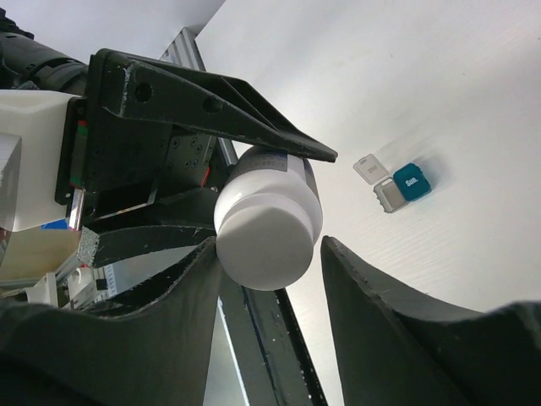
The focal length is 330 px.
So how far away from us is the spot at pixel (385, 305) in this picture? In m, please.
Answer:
0.073 metres or so.
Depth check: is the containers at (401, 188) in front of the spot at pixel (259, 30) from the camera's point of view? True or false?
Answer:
True.
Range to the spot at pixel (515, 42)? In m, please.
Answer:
About 0.346 metres from the camera.
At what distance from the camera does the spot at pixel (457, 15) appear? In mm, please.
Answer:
Approximately 384 millimetres.
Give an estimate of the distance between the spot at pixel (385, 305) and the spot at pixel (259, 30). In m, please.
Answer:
My estimate is 0.618 metres.
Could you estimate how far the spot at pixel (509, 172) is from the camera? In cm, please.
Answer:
33.8 centimetres or so.
